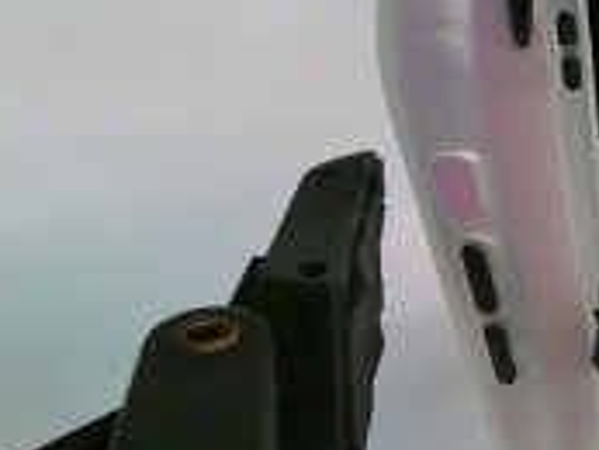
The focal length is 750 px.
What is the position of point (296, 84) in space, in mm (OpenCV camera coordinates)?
(0, -62, 340)

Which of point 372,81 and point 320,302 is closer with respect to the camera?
point 320,302

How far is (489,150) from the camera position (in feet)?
0.27

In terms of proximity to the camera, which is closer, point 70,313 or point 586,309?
point 586,309

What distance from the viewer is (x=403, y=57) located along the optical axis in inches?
3.20

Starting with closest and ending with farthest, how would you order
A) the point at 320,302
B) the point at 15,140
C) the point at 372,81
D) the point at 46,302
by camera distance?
the point at 320,302 < the point at 46,302 < the point at 15,140 < the point at 372,81

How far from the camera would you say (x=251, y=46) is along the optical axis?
1.110 feet

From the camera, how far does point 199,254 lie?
25.4 cm

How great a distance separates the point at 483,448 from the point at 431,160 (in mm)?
212

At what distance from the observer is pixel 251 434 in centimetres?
6.3

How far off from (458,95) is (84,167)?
188 millimetres

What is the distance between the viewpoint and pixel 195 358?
73 millimetres

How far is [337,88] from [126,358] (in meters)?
0.18

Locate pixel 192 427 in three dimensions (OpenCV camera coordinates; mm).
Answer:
(-8, 17, 65)

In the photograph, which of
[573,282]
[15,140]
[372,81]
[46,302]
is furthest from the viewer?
[372,81]

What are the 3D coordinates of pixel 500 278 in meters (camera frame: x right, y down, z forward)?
(0.025, 0.007, 0.090)

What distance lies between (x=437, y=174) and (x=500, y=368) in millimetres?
30

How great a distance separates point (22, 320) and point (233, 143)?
112mm

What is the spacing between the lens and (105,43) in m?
0.29

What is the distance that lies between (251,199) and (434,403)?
0.10 metres

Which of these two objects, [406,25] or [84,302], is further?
[84,302]

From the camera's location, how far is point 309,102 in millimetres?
338

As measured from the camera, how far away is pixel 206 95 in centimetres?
30.2
